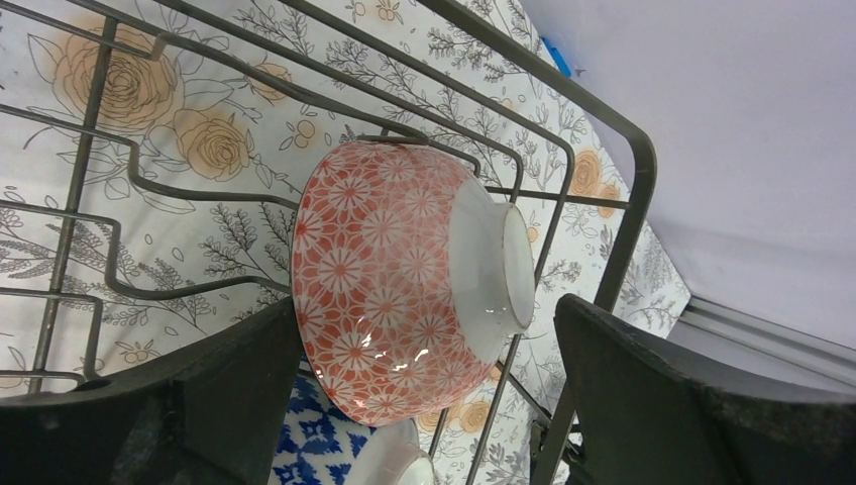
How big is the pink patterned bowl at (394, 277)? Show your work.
Actual span ≈ 9.9 cm
Edges: (385, 142), (439, 409)
Span in pixels = √((439 - 385)² + (409 - 142)²) = 272 px
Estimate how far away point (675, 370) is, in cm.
7.9
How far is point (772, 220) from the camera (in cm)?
31.1
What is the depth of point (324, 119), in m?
0.216
